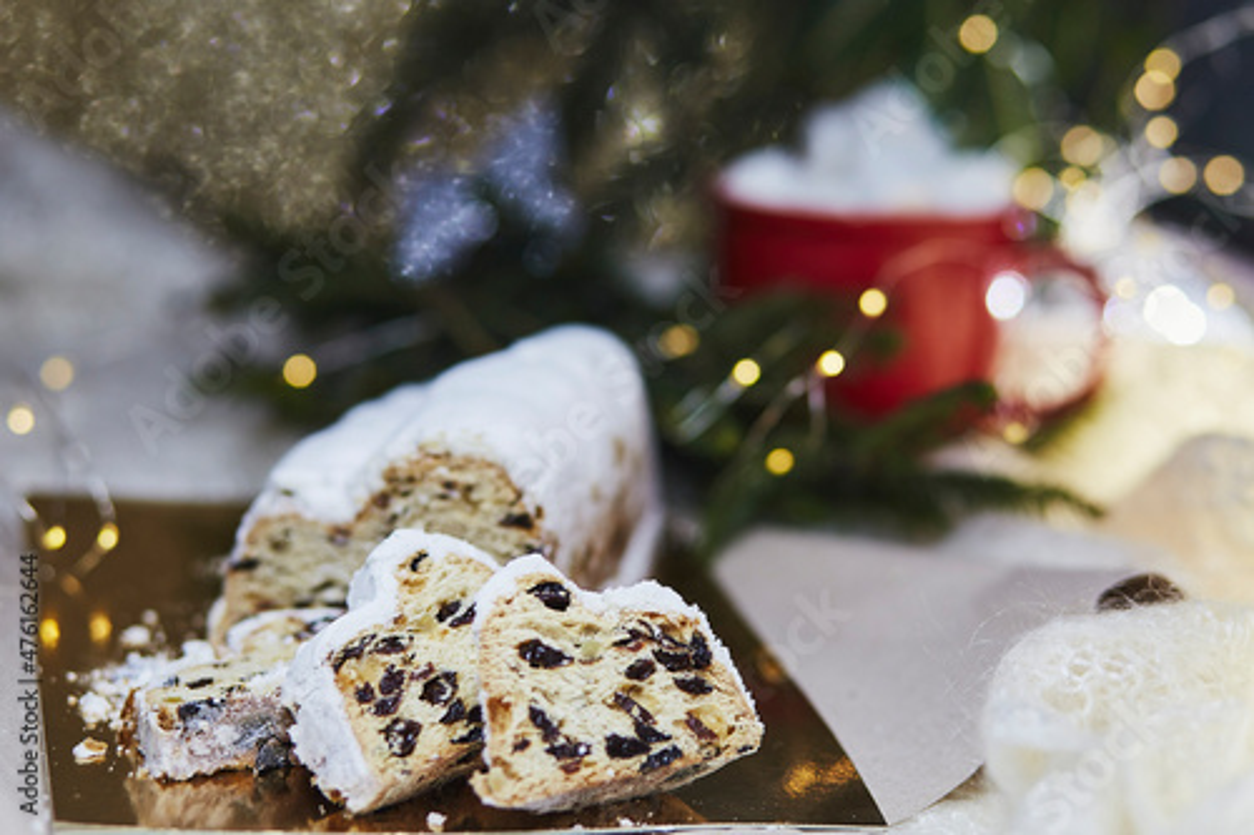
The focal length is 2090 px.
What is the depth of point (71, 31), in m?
0.714
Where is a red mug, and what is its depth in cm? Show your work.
Position in the image: (911, 284)
Edges: (721, 234), (1097, 349)
Apparent size = sqrt((1097 - 721)^2 + (349 - 234)^2) = 393 px
True size ≈ 14.7 cm
Depth = focal length * true size / apparent size = 2090 * 14.7 / 393 = 78.2 cm
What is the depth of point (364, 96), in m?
0.753
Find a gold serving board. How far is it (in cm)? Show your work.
Position in the image: (289, 798)
Edges: (48, 655), (869, 798)
Apparent size = sqrt((869 - 48)^2 + (798 - 655)^2) = 833 px
True size ≈ 23.0 cm
Depth = focal length * true size / apparent size = 2090 * 23.0 / 833 = 57.7 cm
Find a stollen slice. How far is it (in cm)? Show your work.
Position in the image: (600, 693)
Edges: (480, 665), (761, 728)
Apparent size = sqrt((761 - 480)^2 + (728 - 665)^2) = 288 px
True size ≈ 7.5 cm
Depth = focal length * true size / apparent size = 2090 * 7.5 / 288 = 54.4 cm
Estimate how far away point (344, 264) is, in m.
0.810
